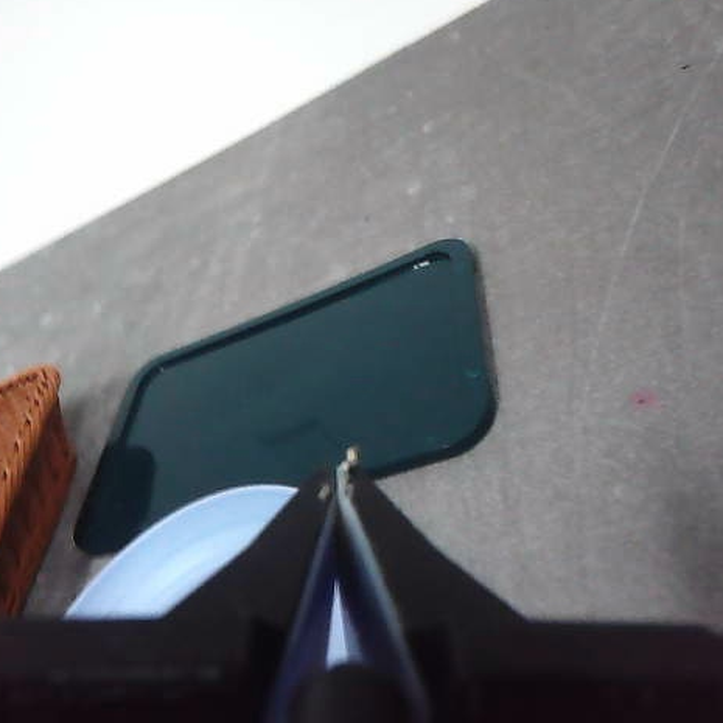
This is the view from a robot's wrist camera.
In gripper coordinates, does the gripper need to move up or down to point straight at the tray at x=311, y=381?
down
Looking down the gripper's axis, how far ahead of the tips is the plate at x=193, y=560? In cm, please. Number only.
18.7
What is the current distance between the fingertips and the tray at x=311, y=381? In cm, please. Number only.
28.7
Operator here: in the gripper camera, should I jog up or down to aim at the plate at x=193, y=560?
down
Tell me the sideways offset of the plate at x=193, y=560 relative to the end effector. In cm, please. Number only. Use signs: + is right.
-7.3
